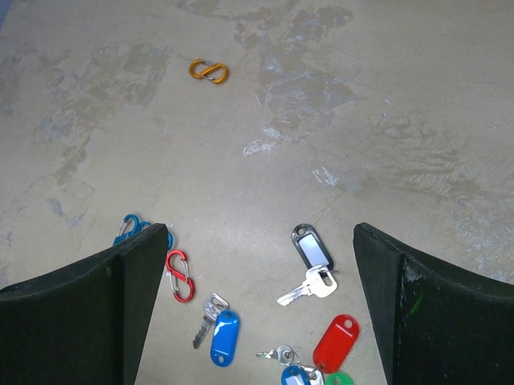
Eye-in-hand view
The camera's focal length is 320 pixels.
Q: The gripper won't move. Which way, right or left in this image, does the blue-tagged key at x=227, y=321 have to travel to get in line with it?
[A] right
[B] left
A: [A]
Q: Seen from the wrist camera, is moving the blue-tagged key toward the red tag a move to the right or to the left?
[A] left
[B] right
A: [B]
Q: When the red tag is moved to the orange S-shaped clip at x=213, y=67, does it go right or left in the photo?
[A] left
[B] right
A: [A]
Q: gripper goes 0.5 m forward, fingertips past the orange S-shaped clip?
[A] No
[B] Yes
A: [B]
